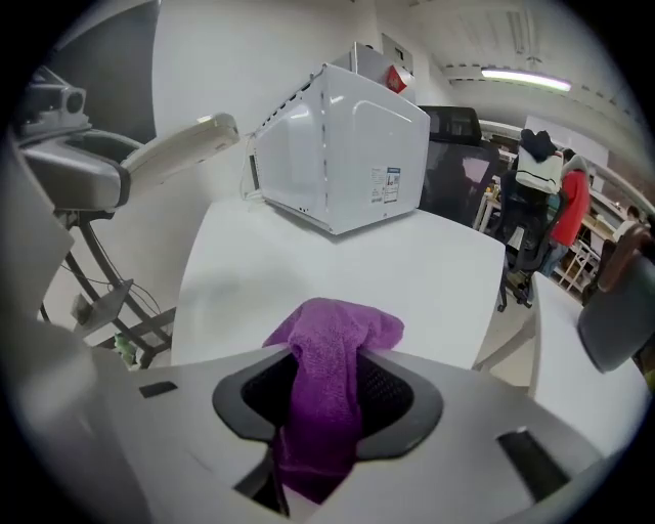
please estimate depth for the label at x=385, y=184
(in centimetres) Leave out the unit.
26.4
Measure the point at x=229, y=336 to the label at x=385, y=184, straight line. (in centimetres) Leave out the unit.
33.0
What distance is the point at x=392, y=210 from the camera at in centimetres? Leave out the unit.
31.5
